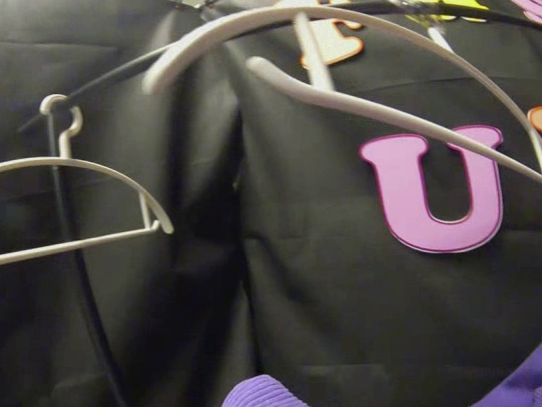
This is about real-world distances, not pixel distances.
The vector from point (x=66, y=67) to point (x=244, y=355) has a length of 84 cm.
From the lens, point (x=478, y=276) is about 55 cm away.
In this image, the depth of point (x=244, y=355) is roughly 69 cm.
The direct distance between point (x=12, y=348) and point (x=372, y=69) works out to 90 cm.
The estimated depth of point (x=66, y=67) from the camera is 49 cm.
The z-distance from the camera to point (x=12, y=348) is 30 cm.
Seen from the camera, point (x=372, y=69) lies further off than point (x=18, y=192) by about 27 cm.
